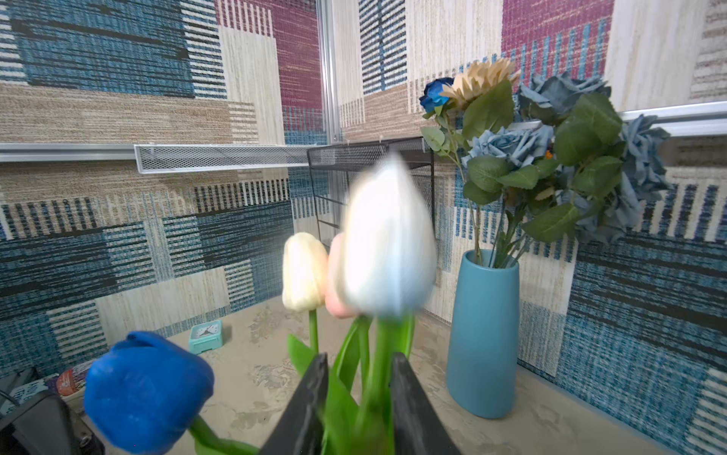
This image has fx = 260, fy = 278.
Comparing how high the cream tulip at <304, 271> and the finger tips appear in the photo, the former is higher.
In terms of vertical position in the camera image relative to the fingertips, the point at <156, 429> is further down.
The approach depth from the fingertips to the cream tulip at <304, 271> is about 5.3 centimetres.
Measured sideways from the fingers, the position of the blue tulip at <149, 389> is 7.9 centimetres left.
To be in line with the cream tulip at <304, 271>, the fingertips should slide 2.8 centimetres left.
